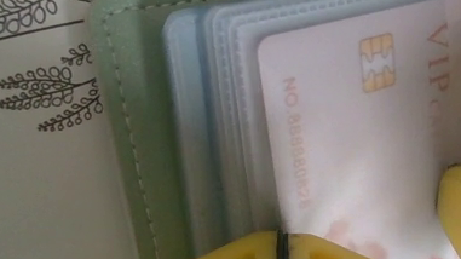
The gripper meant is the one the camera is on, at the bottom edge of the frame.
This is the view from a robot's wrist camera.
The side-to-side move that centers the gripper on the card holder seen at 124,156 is 0.031 meters to the left.
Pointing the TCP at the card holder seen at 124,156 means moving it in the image up.
